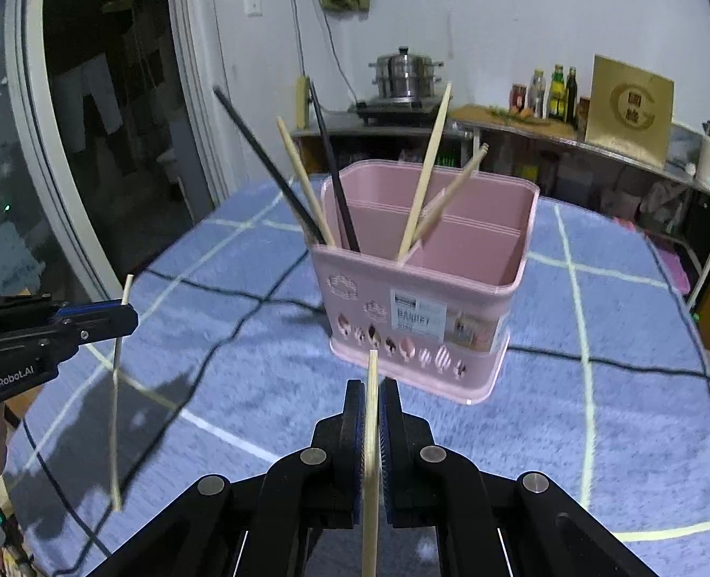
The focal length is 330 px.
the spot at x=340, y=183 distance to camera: 24.2 centimeters.
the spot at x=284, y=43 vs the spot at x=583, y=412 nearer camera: The spot at x=583, y=412.
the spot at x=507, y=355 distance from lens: 25.7 centimeters.
